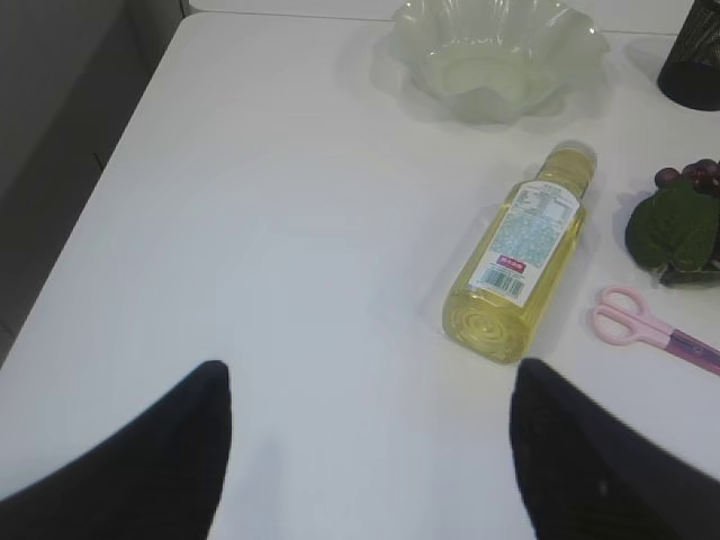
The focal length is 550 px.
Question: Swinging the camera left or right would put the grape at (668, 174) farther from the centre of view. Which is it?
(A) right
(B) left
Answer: (B)

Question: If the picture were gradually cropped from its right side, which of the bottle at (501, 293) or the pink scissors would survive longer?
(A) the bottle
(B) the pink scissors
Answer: (A)

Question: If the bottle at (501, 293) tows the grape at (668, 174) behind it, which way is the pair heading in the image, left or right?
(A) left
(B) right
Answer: (A)

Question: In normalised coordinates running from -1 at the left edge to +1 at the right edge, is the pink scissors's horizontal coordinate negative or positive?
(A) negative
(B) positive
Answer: (B)

